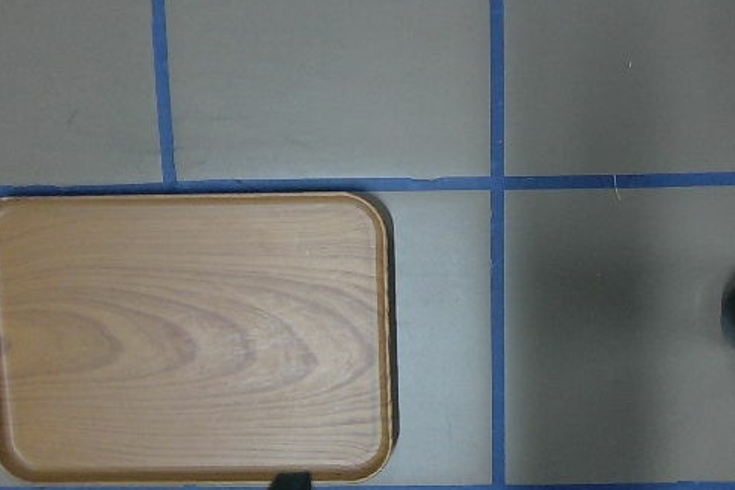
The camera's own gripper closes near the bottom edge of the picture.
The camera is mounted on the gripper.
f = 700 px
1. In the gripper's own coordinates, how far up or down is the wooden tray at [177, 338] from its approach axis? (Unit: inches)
down 2.4 in
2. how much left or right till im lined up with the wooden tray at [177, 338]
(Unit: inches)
left 9.2 in
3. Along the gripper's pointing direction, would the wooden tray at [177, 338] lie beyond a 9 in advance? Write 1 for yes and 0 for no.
1
